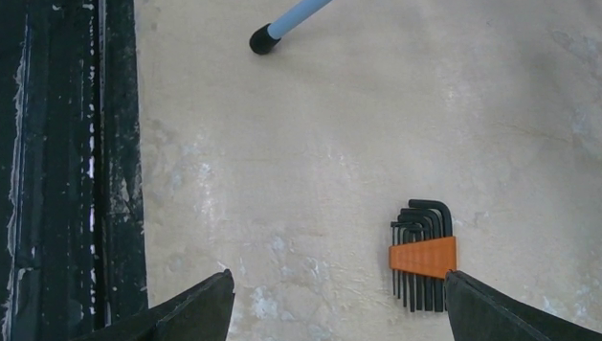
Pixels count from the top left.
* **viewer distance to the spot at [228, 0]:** 16 inches.
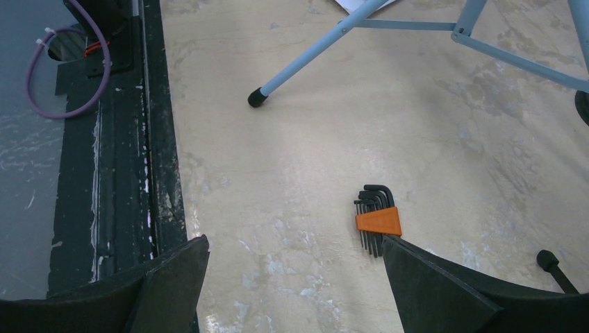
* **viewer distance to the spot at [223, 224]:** 14 inches.
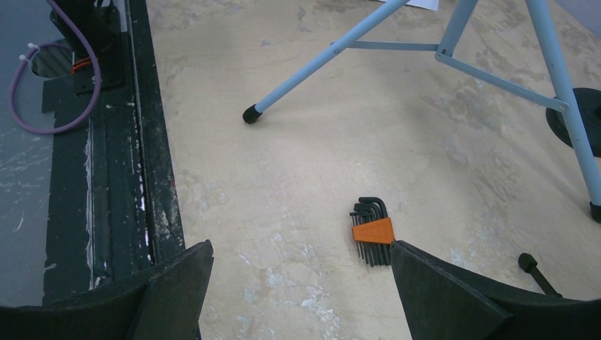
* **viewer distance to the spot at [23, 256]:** 14 inches.
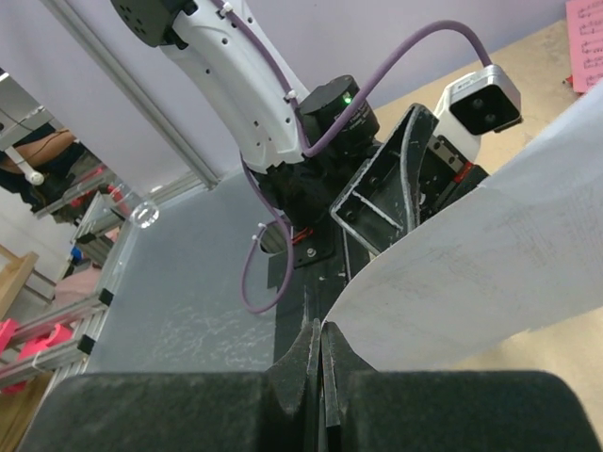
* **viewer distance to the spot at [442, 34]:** 30 inches.
